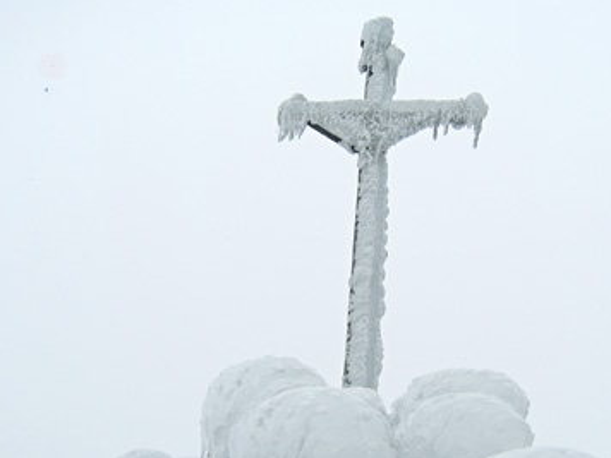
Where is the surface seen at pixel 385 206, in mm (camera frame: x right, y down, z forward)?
(782, -219, 8427)

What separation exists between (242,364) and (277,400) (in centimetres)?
80

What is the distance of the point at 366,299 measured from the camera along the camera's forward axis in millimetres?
7848

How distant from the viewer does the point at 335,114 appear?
8.60 metres

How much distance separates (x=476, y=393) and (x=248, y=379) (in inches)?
61.5

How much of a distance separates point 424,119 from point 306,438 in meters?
4.23

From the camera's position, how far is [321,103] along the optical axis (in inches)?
338

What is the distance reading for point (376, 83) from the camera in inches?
346

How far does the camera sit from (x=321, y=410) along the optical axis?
5158 mm

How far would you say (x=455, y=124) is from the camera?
832cm

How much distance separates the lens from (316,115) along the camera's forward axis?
8.59 metres

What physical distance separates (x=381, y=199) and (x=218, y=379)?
9.71 ft

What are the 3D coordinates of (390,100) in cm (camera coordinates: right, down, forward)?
(84, -127, 858)

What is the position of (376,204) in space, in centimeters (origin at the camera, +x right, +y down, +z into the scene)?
(69, -23, 831)

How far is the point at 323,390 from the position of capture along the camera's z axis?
208 inches

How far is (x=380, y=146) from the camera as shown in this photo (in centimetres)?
847
